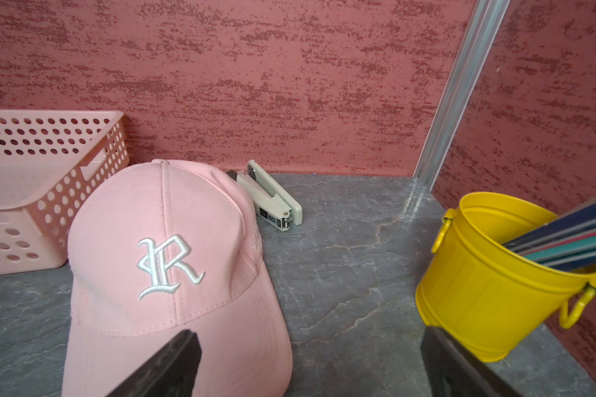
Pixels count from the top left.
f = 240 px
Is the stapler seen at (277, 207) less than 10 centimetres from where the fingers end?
no

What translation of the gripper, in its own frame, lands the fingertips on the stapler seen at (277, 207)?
The gripper should go 4.4 centimetres to the left, 6.0 centimetres down and 23.2 centimetres forward.

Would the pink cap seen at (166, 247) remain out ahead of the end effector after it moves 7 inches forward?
no

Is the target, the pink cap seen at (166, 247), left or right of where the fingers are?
Left, as far as I can tell.

